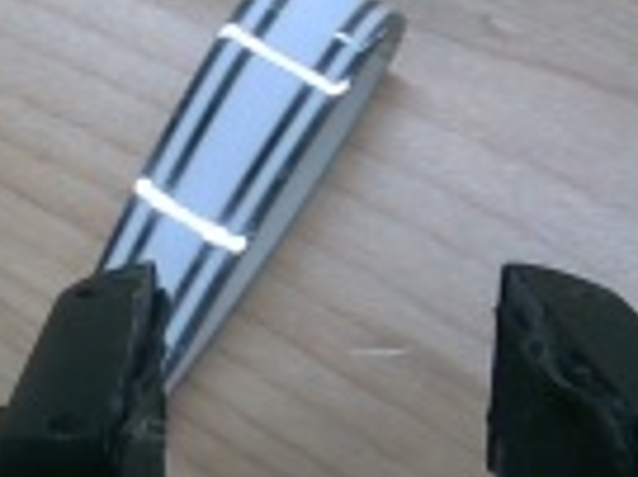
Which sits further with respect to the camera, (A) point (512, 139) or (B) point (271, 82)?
(A) point (512, 139)

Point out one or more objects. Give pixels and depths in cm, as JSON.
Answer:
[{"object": "strap", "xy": [267, 139], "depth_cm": 12.4}]

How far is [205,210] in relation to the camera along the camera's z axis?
0.413 feet

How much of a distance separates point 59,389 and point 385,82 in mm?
83

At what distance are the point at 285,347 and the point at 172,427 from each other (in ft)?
0.063

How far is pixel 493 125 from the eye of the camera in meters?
0.145

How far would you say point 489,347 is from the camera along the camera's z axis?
5.51 inches

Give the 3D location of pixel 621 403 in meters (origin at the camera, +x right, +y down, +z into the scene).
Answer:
(0.022, 0.012, 0.075)

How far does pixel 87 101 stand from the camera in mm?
149

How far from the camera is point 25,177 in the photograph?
0.486 ft

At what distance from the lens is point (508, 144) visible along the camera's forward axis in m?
0.145

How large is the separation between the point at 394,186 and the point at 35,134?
5.3 cm

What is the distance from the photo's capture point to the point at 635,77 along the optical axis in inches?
5.70

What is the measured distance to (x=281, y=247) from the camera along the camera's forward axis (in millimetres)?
144

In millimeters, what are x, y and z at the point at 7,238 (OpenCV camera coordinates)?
(-45, 0, 147)

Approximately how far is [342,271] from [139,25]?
4.7 cm
